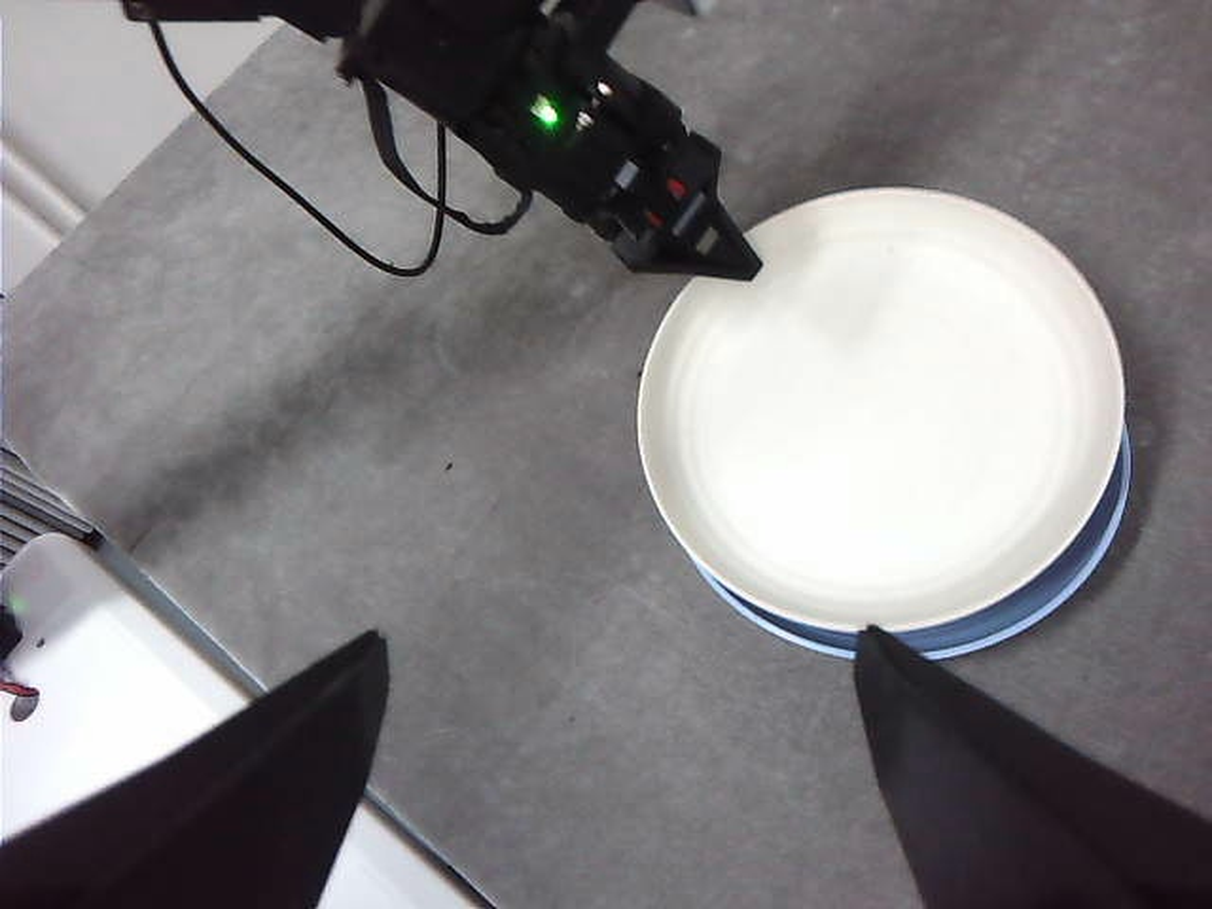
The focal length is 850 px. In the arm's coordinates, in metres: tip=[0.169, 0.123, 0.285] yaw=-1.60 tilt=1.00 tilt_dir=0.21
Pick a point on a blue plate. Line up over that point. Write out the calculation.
Blue plate: at (981, 629)
Going straight down, the gripper lands at: (845, 890)
Error right in the image ≈ 0.068 m
Error up in the image ≈ 0.091 m
Image right, in the arm's axes = (cos(yaw), sin(yaw)) = (cos(-1.60), sin(-1.60)) = (-0.029, -1.000)
Image up, in the arm's axes = (-sin(yaw), cos(yaw)) = (1.000, -0.029)
Move = error right × image right + error up × image up = 0.068 × (-0.029, -1.000) + 0.091 × (1.000, -0.029) = (0.089, -0.071) m
New position = tip + move = (0.169, 0.123) + (0.089, -0.071) = (0.258, 0.052) m
Length of the move = √(0.089² + (-0.071)²) = 0.114 m
Lined up before the move (within 0.02 m)? 0.114 ≥ 0.02, so no
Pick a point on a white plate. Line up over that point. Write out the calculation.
White plate: at (881, 425)
Going straight down, the gripper lands at: (845, 890)
Error right in the image ≈ 0.046 m
Error up in the image ≈ 0.187 m
Image right, in the arm's axes = (cos(yaw), sin(yaw)) = (cos(-1.60), sin(-1.60)) = (-0.029, -1.000)
Image up, in the arm's axes = (-sin(yaw), cos(yaw)) = (1.000, -0.029)
Move = error right × image right + error up × image up = 0.046 × (-0.029, -1.000) + 0.187 × (1.000, -0.029) = (0.186, -0.051) m
New position = tip + move = (0.169, 0.123) + (0.186, -0.051) = (0.355, 0.072) m
Length of the move = √(0.186² + (-0.051)²) = 0.193 m
Lined up before the move (within 0.02 m)? 0.193 ≥ 0.02, so no
